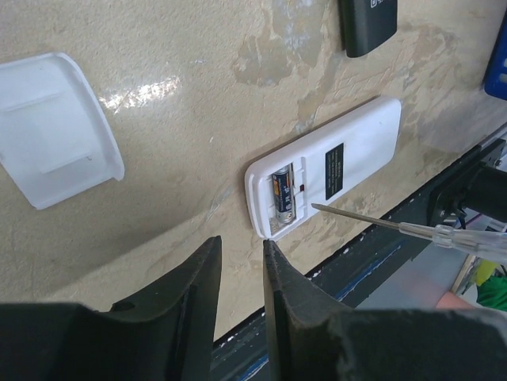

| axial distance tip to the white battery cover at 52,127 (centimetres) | 0.7 |
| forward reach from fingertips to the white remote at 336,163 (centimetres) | 6.0 |
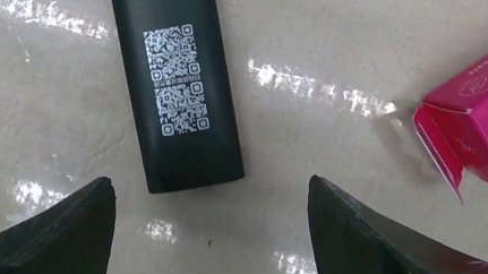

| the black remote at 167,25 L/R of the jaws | left |
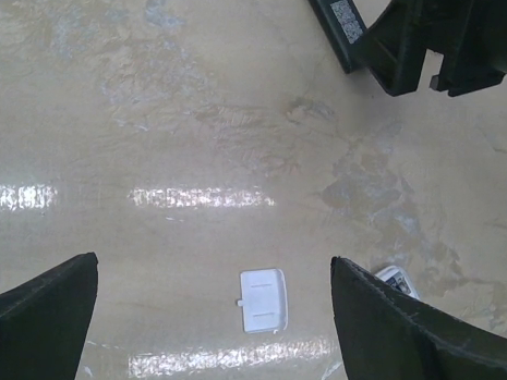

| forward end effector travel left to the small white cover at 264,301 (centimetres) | 8.5 |
